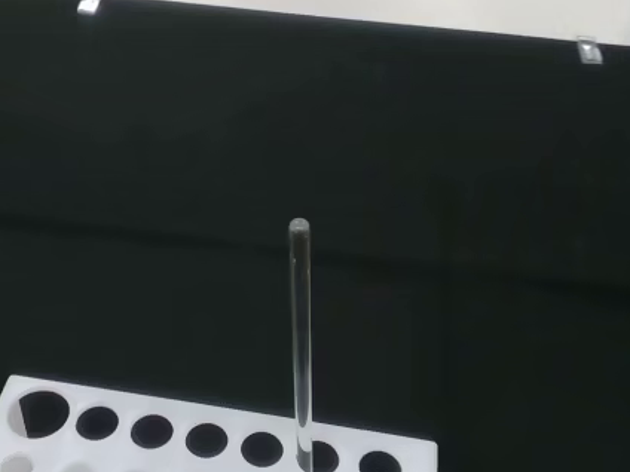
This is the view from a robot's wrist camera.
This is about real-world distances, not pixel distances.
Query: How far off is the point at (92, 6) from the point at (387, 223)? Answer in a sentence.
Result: The segment joining the point at (387, 223) and the point at (92, 6) has a length of 15.8 inches.
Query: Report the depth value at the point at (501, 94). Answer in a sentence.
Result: The point at (501, 94) is at a depth of 33.3 inches.
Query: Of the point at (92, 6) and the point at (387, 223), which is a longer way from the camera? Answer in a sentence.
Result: Out of the point at (92, 6) and the point at (387, 223), the one further from the camera is the point at (92, 6).
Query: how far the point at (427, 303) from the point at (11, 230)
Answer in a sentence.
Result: The point at (427, 303) and the point at (11, 230) sit about 12.2 inches from each other.
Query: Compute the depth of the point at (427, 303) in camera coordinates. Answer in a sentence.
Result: The estimated depth of the point at (427, 303) from the camera is 25.7 inches.
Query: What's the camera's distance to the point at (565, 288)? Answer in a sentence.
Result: From where the picture was taken, the point at (565, 288) is about 26.6 inches away.
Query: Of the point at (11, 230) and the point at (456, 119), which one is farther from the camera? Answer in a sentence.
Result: Of the point at (456, 119) and the point at (11, 230), the one farther from the camera is the point at (456, 119).
